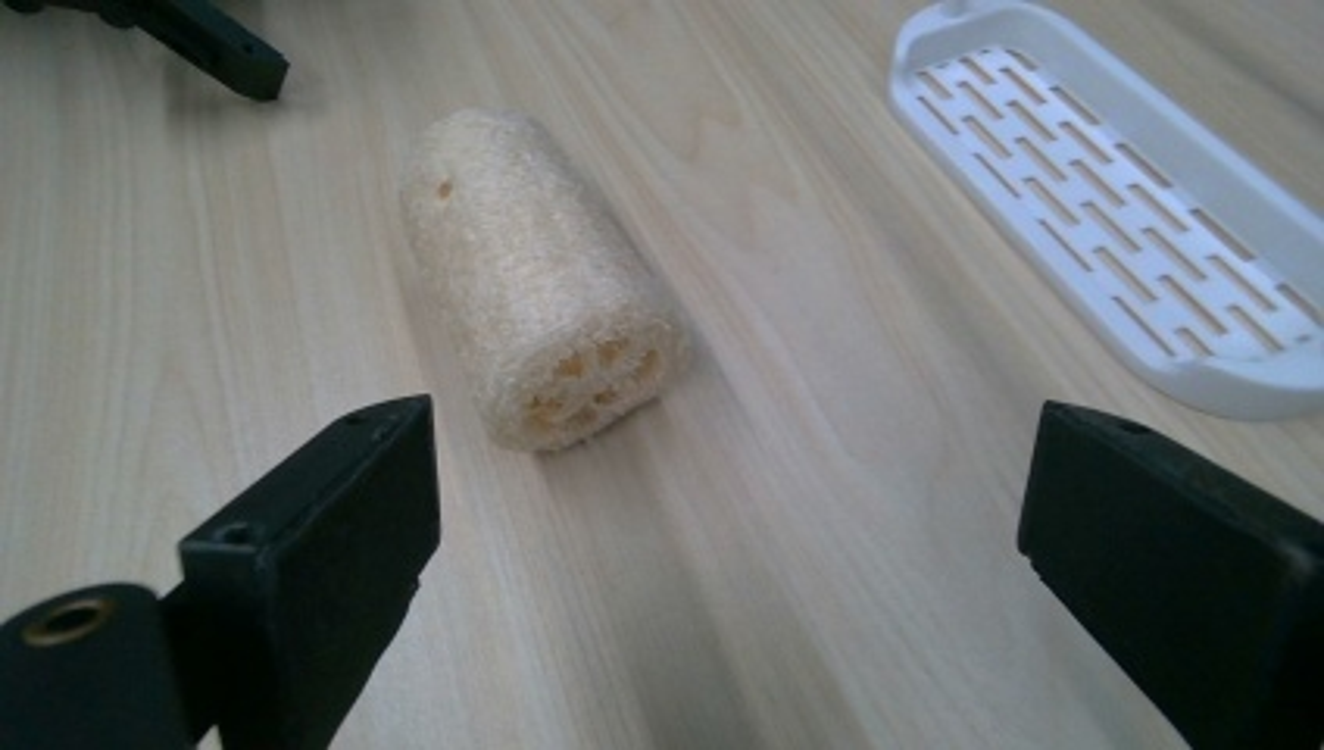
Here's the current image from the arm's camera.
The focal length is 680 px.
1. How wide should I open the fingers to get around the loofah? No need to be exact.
0.05 meters
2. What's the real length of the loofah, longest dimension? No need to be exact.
0.09 meters
